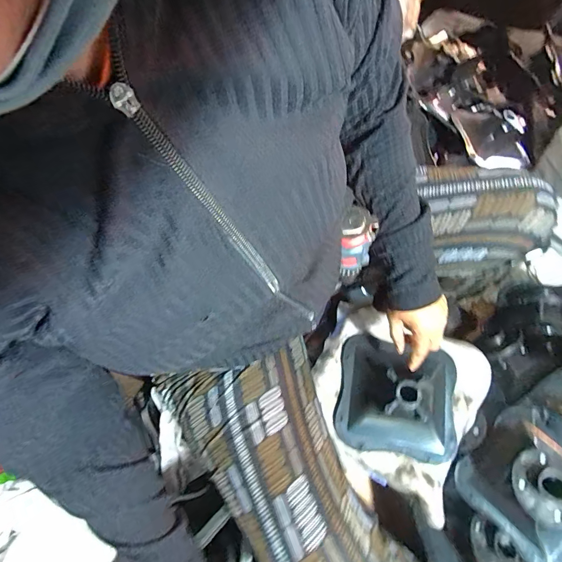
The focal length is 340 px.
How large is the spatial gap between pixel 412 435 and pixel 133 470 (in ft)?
1.328

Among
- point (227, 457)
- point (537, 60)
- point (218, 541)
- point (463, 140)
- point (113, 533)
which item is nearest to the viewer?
point (113, 533)

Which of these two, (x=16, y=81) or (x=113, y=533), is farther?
(x=113, y=533)

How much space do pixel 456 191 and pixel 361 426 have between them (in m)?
0.365

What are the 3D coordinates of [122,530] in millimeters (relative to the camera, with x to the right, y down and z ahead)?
(-161, 254, 350)

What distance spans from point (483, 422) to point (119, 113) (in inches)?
27.46

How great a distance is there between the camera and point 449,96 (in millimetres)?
895

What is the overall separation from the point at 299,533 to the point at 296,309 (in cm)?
24.3

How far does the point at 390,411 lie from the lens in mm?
508

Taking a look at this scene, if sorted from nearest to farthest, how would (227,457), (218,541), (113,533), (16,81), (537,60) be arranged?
(16,81) < (113,533) < (227,457) < (218,541) < (537,60)

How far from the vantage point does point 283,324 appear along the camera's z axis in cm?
34.7

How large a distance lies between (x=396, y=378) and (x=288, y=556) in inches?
10.55

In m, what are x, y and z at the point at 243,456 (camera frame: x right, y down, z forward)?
(-0.046, 0.212, 0.415)

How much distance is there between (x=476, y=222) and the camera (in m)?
0.446

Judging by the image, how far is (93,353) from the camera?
0.739 ft

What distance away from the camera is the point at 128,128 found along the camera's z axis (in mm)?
148

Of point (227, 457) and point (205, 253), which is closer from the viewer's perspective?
point (205, 253)

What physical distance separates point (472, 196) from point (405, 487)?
44.1 centimetres

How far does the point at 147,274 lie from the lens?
0.190 metres

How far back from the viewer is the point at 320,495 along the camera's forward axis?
39.4 cm

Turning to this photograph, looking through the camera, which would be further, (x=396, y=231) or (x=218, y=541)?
(x=218, y=541)

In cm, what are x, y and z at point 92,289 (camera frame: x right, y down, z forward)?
(-9.5, 0.4, 17.4)

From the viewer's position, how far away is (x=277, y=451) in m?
0.415
